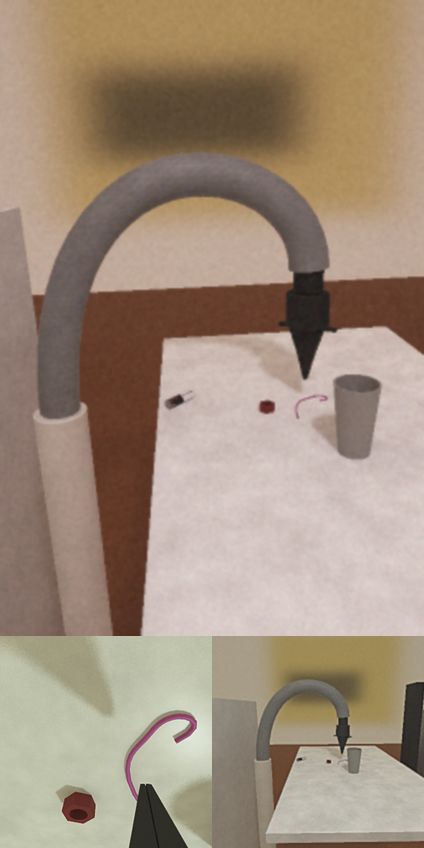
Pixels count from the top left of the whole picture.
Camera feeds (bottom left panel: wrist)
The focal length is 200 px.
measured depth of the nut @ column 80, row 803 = 6.7 in
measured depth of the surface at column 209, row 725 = 5.3 in
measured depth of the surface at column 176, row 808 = 7.5 in
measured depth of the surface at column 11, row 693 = 4.9 in
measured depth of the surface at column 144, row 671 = 4.5 in
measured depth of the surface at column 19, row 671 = 4.6 in
